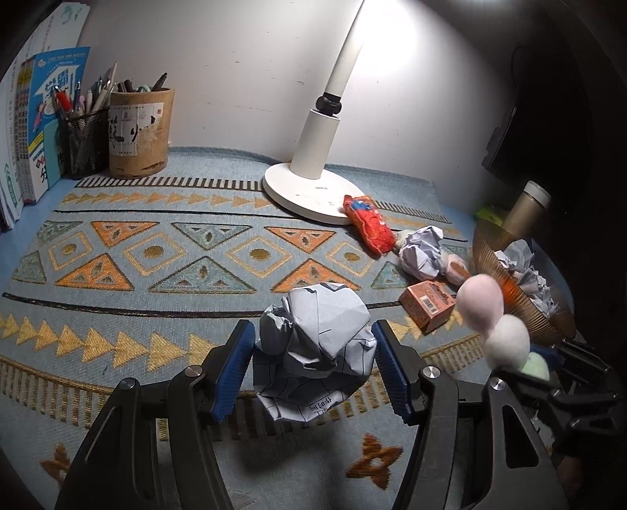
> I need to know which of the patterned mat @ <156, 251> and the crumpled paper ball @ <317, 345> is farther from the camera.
The patterned mat.
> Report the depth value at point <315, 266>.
Around 9.1 inches.
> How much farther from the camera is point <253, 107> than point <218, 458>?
Around 8.8 inches.
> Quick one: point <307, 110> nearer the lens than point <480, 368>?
No.
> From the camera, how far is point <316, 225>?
Around 11.3 inches.
